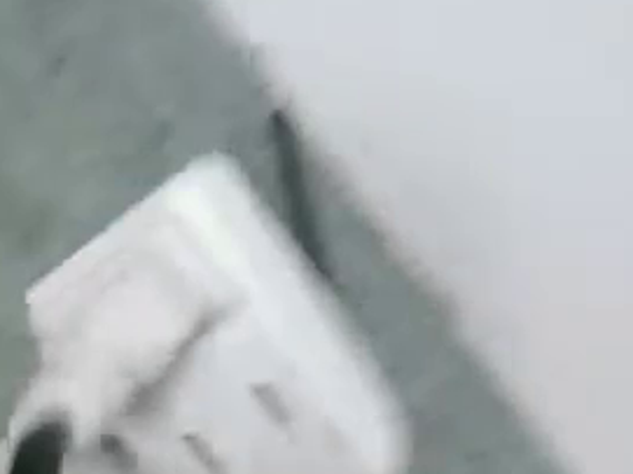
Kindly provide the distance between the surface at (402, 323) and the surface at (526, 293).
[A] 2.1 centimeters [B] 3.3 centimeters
B
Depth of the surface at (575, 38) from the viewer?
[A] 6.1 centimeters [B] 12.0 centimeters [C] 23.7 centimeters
C
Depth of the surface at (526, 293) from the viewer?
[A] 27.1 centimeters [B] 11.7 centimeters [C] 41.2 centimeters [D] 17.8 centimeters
A
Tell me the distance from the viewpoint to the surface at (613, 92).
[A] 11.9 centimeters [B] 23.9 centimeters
B
